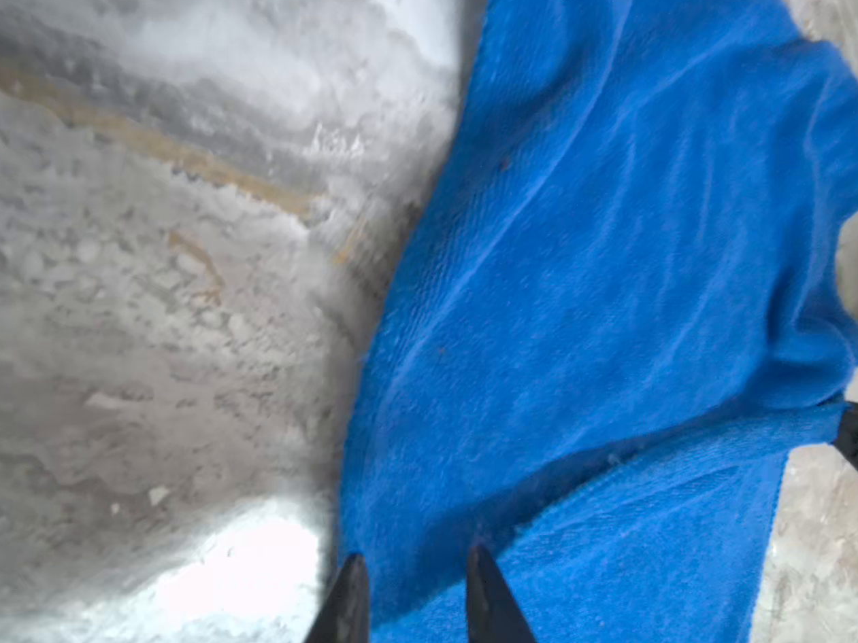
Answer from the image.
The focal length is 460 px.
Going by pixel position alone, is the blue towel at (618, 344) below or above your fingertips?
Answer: above
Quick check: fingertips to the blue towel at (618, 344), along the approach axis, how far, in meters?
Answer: 0.065 m
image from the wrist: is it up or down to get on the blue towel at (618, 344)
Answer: up
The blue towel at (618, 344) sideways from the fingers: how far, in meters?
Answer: 0.066 m to the right
